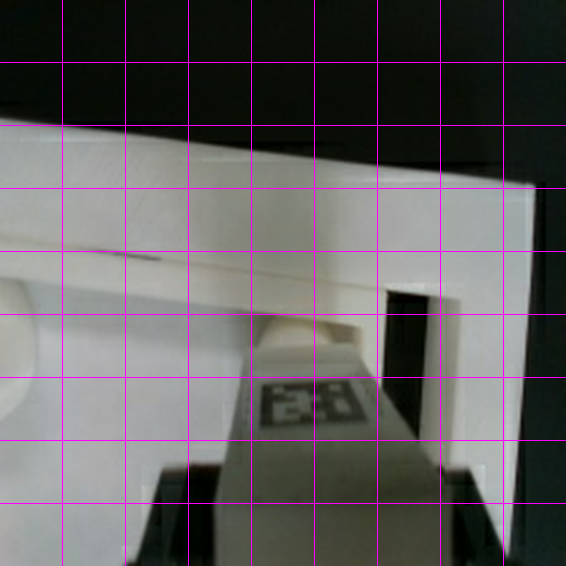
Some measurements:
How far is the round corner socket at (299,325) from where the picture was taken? 12.5 cm
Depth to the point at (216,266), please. 11.9 cm
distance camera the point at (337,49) 13.8 cm
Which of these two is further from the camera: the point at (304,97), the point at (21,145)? the point at (304,97)
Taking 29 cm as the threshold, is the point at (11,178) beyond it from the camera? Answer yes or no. no
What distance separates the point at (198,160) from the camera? 11.7 cm
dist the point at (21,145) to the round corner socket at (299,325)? 8.8 cm
